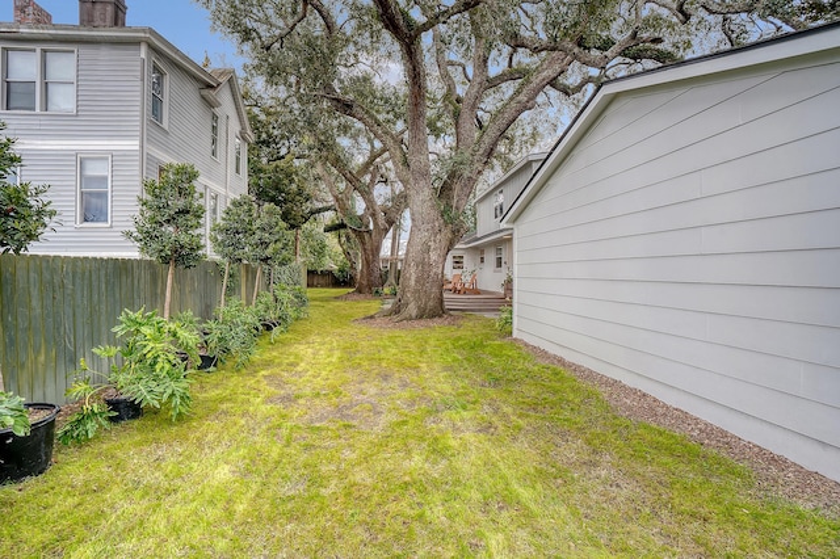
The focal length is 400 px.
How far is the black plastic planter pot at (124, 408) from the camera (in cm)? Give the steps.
Edges: (109, 410), (143, 410)
True span ~ 33.5 cm
Span in the image = 143 - 109 = 34 px
Distance from the camera = focal length * true span / span in the image = 400 * 33.5 / 34 = 394.1 cm
